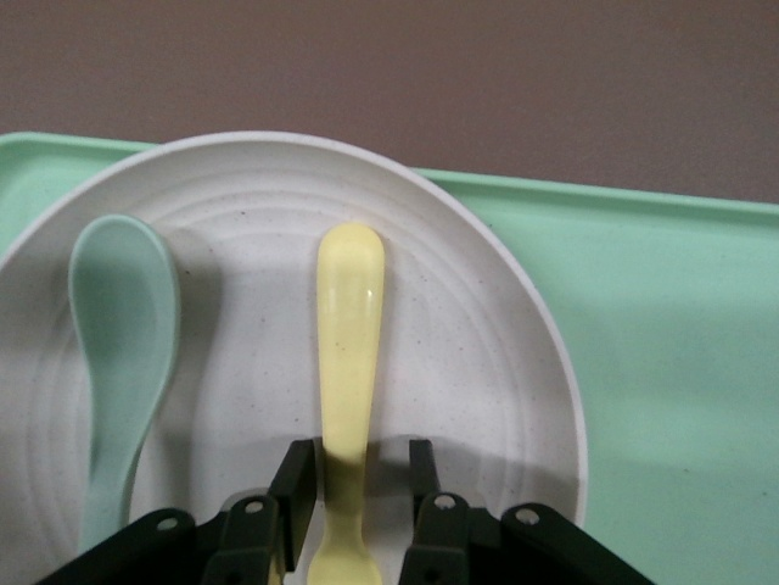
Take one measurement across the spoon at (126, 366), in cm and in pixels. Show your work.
True span ~ 8.5 cm
Edges: (120, 215), (132, 487)
Apparent span = sqrt((132 - 120)**2 + (487 - 215)**2) = 272 px
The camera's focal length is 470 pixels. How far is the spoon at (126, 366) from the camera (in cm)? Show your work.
Distance from the camera = focal length * true span / apparent span = 470 * 8.5 / 272 = 14.7 cm
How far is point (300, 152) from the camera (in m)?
0.141
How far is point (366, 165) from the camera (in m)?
0.139
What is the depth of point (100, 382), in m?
0.151
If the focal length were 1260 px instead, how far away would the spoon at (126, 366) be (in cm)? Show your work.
Distance from the camera = focal length * true span / apparent span = 1260 * 8.5 / 272 = 39.4 cm
